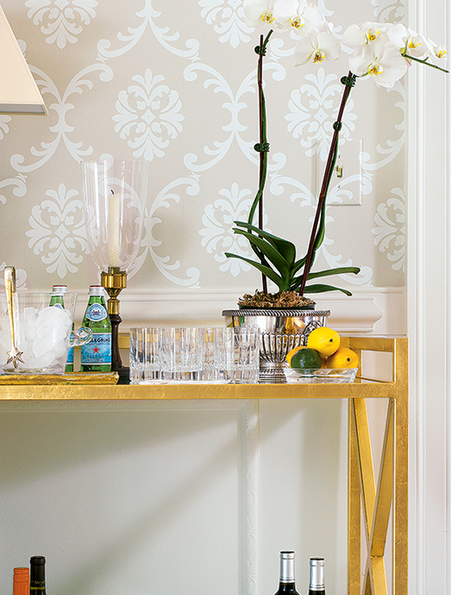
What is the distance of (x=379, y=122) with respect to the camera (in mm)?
2026

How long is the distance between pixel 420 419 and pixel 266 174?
0.62m

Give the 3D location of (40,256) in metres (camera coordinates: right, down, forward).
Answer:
(-0.39, -0.09, 1.96)

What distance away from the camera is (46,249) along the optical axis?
1.96 metres

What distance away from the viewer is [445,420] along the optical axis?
2.02 m

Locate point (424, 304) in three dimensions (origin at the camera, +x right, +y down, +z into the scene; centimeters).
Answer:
(42, 1, 202)

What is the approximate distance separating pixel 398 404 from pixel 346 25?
87cm

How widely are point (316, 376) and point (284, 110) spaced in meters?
0.66

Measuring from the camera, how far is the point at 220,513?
199cm

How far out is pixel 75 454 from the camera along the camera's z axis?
1.96 metres

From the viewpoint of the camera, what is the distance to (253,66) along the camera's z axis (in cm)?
199

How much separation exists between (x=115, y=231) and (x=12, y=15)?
22.9 inches

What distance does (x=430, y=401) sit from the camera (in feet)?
6.62

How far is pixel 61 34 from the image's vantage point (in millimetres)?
1947

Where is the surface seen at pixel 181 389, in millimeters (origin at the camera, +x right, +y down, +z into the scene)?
(-73, 151, 1528)

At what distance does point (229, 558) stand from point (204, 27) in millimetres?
1130

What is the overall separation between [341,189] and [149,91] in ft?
1.51

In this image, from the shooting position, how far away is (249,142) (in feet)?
6.56
